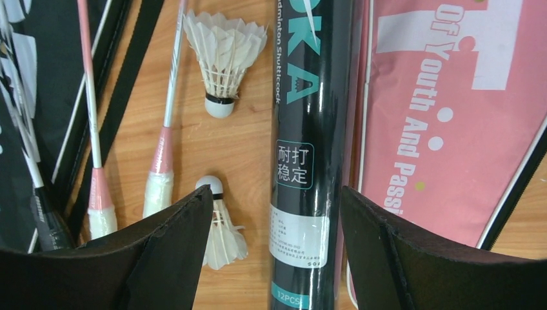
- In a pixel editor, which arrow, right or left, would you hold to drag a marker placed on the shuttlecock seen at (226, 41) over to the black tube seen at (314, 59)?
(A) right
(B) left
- (A) right
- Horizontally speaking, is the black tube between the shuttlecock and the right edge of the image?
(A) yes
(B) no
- (A) yes
